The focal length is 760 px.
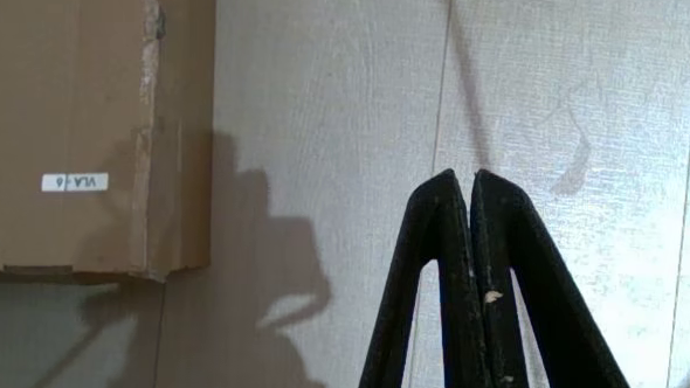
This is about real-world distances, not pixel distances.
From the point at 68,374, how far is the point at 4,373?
0.053 metres

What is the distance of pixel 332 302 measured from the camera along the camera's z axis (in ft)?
1.959

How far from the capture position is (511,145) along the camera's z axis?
1.923 ft

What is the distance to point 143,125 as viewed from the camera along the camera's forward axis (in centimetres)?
46.6

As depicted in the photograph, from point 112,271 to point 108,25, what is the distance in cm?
15.0

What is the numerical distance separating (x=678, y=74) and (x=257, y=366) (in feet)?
1.320

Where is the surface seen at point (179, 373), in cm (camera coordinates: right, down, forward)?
(-13.0, 14.3, 60.7)

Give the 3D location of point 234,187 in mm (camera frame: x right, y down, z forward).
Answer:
(-86, -5, 607)

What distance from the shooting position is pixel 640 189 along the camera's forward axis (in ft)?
1.884

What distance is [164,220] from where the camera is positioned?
1.608ft

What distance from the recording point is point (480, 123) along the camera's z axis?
589 mm

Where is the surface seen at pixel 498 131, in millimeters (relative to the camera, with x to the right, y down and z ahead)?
(121, -49, 587)

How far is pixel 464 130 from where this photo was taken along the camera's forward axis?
590 millimetres

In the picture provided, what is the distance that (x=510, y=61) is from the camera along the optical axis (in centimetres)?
58.7

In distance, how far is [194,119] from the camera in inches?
21.88

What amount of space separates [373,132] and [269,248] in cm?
12.3

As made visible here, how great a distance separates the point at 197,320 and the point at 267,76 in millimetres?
201

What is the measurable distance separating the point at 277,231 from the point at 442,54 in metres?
0.191
